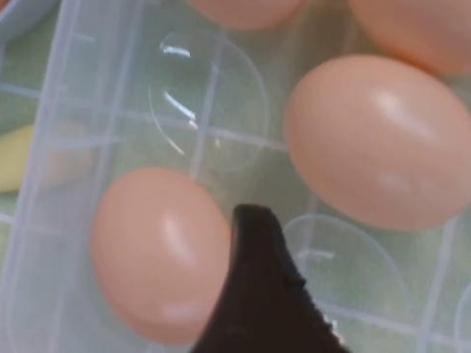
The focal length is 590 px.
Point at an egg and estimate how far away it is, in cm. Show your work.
Location: (161, 236)
Edges: (135, 332), (181, 173)
Size in pixels = sqrt((181 - 135)^2 + (332 - 173)^2) = 166 px
Real size ≈ 4.7 cm
Depth = focal length * real size / size in pixels = 590 * 4.7 / 166 = 16.7 cm
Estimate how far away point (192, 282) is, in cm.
16.4
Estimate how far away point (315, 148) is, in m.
0.150
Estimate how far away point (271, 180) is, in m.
0.193
